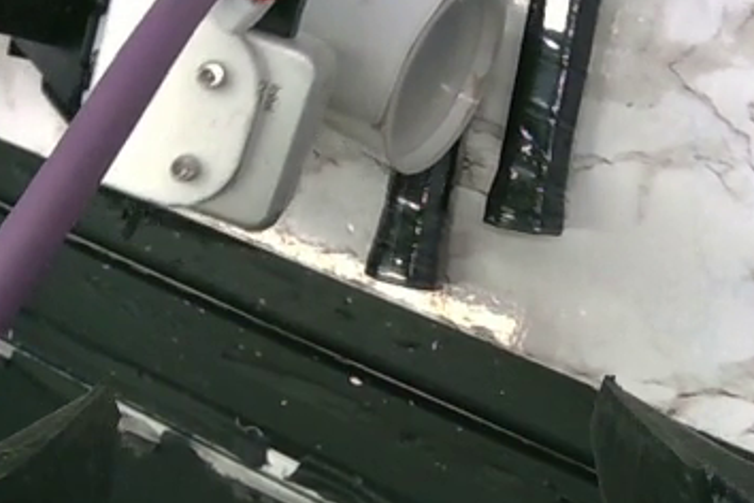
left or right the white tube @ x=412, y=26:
right
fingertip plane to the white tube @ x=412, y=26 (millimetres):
128
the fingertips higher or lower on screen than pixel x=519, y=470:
higher
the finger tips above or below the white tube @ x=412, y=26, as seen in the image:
below
